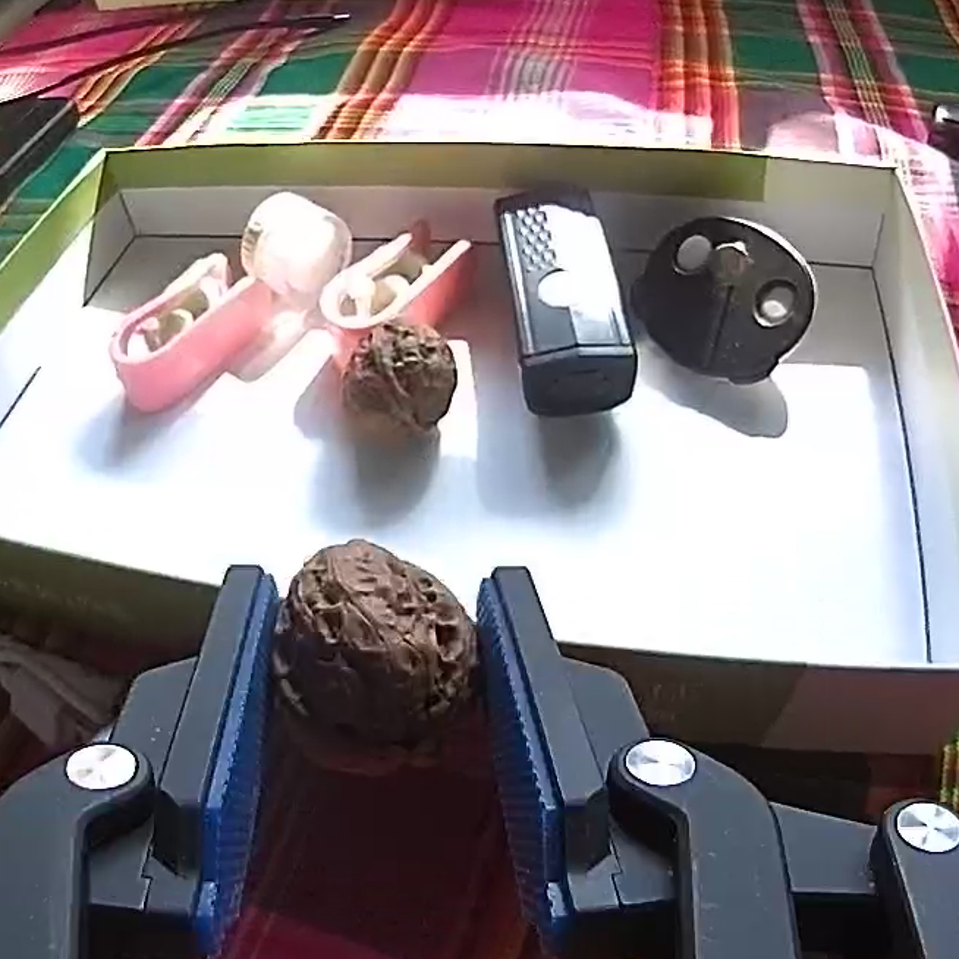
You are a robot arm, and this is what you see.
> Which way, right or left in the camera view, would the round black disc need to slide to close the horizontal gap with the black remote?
Left
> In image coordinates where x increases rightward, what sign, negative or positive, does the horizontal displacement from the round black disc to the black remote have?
Negative
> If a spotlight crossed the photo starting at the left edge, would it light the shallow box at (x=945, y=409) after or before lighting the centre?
After
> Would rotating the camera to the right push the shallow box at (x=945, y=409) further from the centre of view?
No
